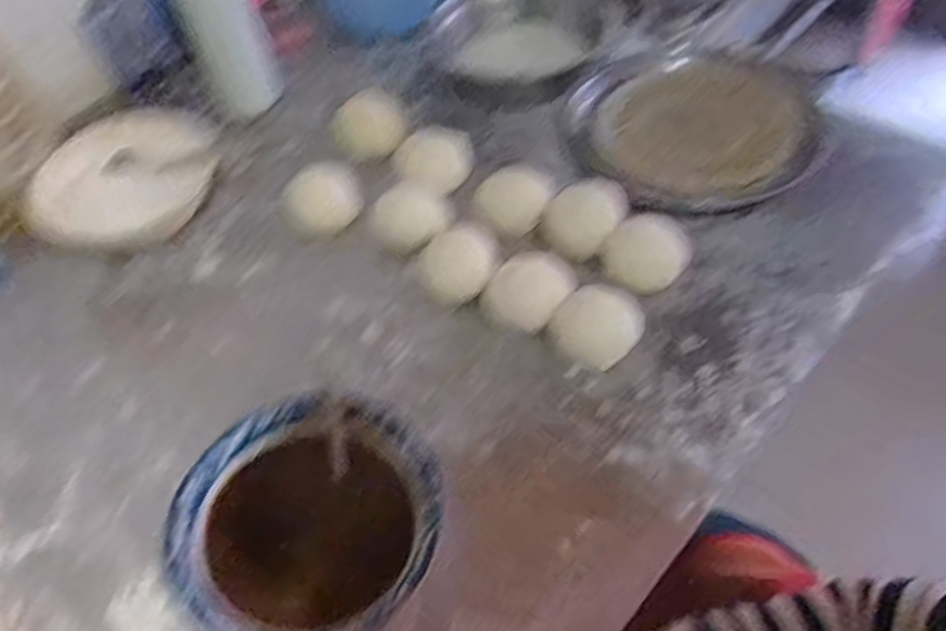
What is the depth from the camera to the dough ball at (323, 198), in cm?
68.3
